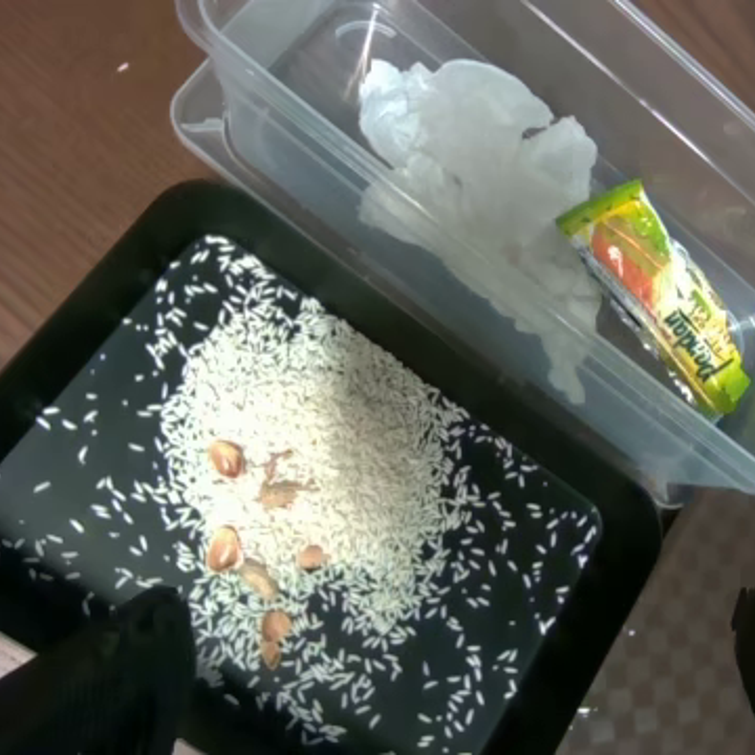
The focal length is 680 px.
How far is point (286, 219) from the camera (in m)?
0.32
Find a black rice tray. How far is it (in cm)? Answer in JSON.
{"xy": [51, 514], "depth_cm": 28.3}
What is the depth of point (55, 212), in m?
0.30
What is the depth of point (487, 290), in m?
0.28
